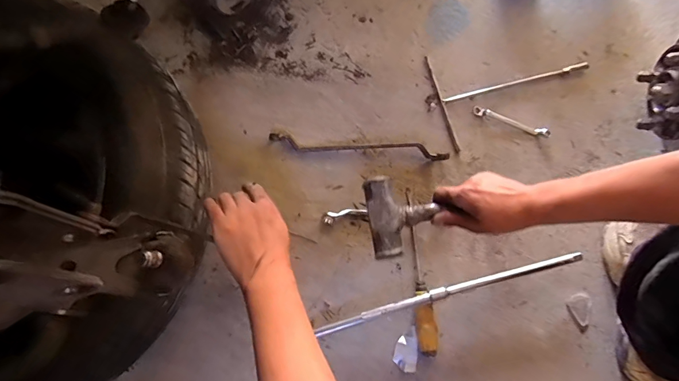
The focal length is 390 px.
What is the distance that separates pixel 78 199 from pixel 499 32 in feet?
2.430

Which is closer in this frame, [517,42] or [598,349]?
[598,349]

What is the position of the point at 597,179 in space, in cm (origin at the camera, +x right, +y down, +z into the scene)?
(28.3, -1.2, 43.0)

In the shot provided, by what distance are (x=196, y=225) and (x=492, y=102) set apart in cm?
54.0

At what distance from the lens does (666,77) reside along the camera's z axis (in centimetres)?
60.7

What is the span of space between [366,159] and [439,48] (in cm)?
25.9

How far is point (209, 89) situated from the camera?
0.698 meters

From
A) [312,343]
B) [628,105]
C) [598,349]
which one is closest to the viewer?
[312,343]

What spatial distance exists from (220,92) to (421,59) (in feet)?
1.215

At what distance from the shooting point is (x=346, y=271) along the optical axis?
629 mm

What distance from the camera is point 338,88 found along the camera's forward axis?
2.336 ft

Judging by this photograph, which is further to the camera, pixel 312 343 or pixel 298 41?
pixel 298 41

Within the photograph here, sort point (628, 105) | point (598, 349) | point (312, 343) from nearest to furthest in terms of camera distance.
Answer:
point (312, 343)
point (598, 349)
point (628, 105)

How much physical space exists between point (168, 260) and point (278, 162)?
0.343m

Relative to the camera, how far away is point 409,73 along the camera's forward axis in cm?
72.3

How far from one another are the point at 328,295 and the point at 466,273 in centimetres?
22.6

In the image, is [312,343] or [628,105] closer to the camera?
[312,343]

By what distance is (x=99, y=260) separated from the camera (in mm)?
330

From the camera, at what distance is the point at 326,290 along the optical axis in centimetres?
62.0

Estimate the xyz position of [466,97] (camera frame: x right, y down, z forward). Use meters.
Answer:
(0.229, -0.169, 0.710)

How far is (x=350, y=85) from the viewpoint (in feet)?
2.338

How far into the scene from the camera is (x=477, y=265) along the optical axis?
640 mm

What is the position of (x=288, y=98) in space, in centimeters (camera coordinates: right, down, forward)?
(-9.1, -16.5, 70.3)
